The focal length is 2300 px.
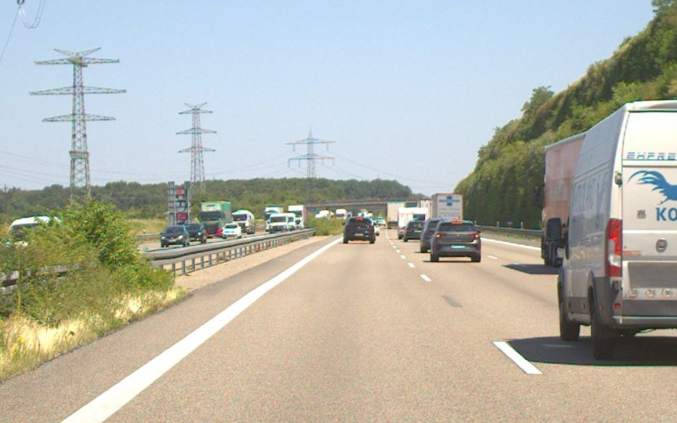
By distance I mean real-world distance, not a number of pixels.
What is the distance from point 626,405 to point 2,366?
5.84 m

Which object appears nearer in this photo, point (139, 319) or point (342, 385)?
point (342, 385)

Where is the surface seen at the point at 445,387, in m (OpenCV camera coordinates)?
(0.94, 1.53, 20.11)

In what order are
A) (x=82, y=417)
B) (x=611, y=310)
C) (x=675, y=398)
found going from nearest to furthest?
(x=82, y=417) → (x=675, y=398) → (x=611, y=310)

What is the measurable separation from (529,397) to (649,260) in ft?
11.8

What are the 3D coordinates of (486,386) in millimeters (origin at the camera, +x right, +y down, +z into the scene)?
(1327, 1559, 20615)

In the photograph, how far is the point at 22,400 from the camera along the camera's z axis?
18599mm

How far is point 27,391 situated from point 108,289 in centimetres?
1497

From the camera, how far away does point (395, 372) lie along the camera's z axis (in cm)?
2227

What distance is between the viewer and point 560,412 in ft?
58.9

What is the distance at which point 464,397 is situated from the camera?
19.4 meters

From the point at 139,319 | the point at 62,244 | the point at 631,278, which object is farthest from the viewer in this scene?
the point at 62,244

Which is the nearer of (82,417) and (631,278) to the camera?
(82,417)

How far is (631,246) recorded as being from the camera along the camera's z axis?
2319 centimetres

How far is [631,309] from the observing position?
23324mm

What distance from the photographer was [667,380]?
837 inches

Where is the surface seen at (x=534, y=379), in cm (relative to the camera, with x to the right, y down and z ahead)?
(184, 156, 2149)

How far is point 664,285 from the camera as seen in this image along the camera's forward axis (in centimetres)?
2243

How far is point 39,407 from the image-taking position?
17802mm

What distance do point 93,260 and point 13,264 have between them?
27.2 feet

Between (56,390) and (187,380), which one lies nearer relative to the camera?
(56,390)

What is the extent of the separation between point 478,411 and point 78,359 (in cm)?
714

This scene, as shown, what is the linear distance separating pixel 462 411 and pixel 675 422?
1.82 meters
